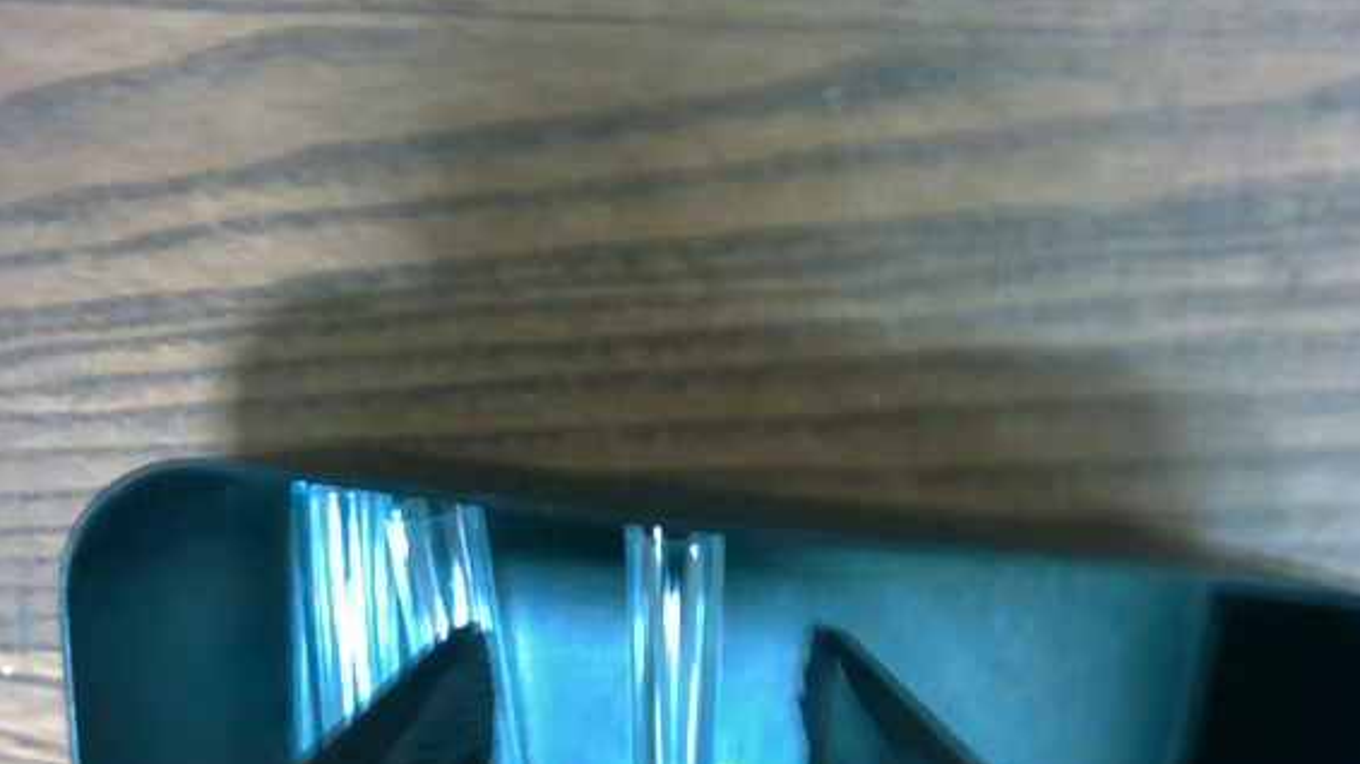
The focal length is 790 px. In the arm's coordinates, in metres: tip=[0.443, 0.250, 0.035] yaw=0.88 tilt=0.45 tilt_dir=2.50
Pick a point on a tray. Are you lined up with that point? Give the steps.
Tray: pixel (145, 556)
Where the gripper would land: (677, 555)
Error right in the picture: about -0.077 m
Error up in the picture: about 0.009 m
Picture right, in the arm's axes = (cos(yaw), sin(yaw)) = (cos(0.88), sin(0.88)) = (0.637, 0.771)
Picture up, in the arm's axes = (-sin(yaw), cos(yaw)) = (-0.771, 0.637)
Move = error right * picture right + error up * picture up = -0.077 * (0.637, 0.771) + 0.009 * (-0.771, 0.637) = (-0.056, -0.054) m
Target = tip + move = (0.443, 0.250) + (-0.056, -0.054) = (0.387, 0.196) m
Distance to move = sqrt((-0.056)^2 + (-0.054)^2) = 0.078 m
Lined up (within 0.02 m)? 0.078 >= 0.02, so no
